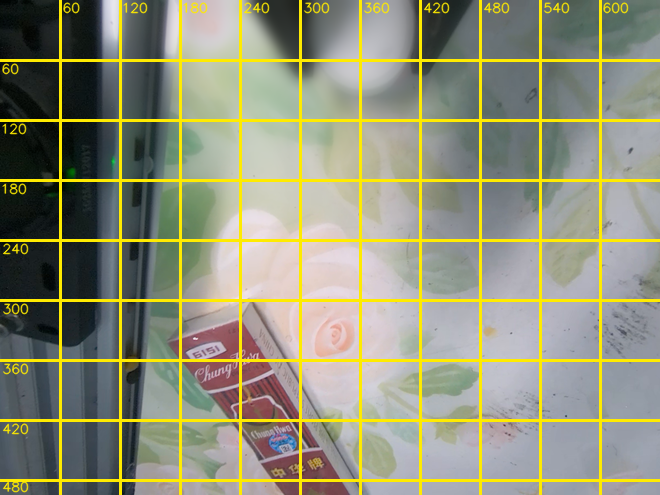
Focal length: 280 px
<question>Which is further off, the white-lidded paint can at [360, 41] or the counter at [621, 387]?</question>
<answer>The counter.</answer>
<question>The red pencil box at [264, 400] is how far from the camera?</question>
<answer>About 17.8 cm.</answer>
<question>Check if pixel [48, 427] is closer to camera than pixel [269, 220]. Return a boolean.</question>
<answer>False</answer>
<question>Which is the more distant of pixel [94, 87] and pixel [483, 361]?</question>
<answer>Pixel [483, 361].</answer>
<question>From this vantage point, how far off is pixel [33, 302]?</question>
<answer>About 16.8 cm.</answer>
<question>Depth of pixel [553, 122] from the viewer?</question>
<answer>About 11.2 cm.</answer>
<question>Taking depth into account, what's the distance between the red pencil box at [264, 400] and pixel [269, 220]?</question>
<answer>About 10.3 cm.</answer>
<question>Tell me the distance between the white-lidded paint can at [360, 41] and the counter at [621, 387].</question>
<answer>About 24.8 cm.</answer>
